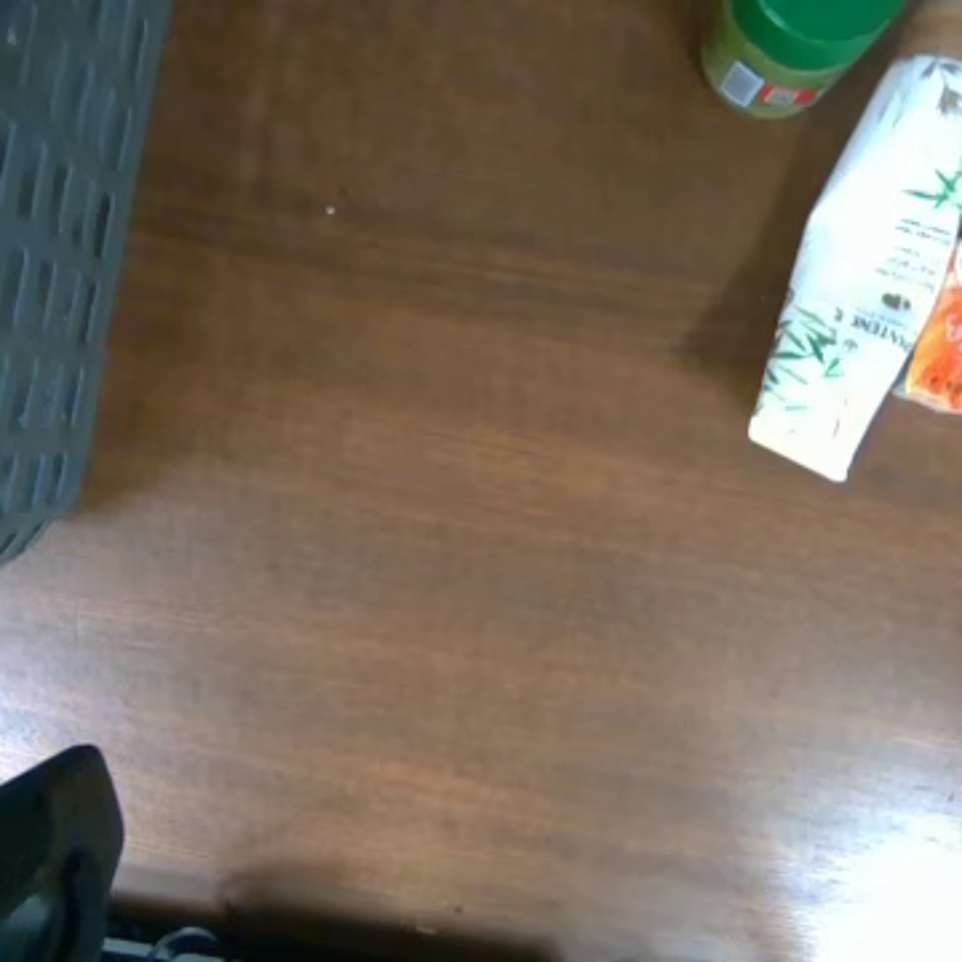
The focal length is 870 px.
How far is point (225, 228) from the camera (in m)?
0.408
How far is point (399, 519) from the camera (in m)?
0.418
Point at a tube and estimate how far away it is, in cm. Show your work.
Location: (891, 204)
Endpoints: (816, 208), (949, 256)
Span in the image = √((949 - 816)² + (256 - 208)²) = 141 px
Physical span ≈ 6.3 cm
Distance from the camera = focal length · physical span / span in the image = 870 · 6.3 / 141 = 38.9 cm
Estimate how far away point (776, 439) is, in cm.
39.6
